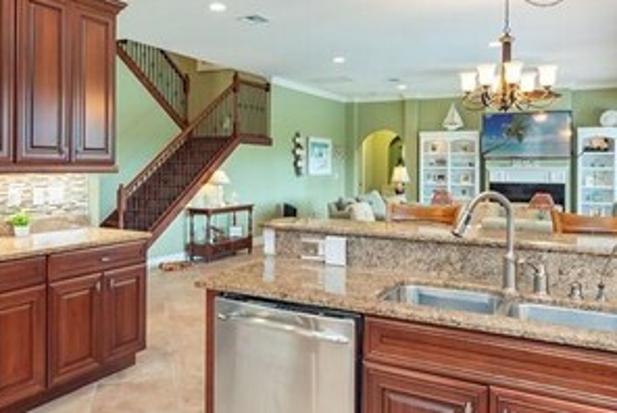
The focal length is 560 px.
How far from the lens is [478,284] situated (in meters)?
2.45

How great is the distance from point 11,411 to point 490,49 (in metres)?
6.64

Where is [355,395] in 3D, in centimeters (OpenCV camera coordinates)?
(17, 68, 212)

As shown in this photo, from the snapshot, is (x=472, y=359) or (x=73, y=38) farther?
(x=73, y=38)

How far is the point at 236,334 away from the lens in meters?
2.30

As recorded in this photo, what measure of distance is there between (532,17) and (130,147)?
5570mm

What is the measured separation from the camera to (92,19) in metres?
3.60

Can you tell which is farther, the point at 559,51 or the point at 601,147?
the point at 601,147

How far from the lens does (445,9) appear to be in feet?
17.6

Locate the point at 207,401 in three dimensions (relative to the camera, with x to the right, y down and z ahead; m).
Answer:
(-0.45, 0.85, 2.53)

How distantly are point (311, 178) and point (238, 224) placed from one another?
2.91 meters

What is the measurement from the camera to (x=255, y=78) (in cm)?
986

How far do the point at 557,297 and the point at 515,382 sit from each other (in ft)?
1.88

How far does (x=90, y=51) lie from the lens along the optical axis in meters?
3.62

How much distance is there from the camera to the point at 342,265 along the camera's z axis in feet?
9.06

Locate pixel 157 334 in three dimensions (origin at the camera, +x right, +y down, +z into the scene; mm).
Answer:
(-1302, 1075, 4817)

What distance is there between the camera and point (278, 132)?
10.3 meters

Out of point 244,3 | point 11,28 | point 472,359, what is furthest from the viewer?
point 244,3

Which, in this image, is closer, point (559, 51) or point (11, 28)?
point (11, 28)

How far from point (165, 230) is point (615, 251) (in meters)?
6.49

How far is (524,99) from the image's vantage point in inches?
196

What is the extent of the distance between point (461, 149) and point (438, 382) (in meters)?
10.0

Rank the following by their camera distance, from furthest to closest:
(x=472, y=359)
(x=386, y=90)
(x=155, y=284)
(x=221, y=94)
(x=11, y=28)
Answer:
(x=386, y=90) > (x=221, y=94) > (x=155, y=284) > (x=11, y=28) > (x=472, y=359)
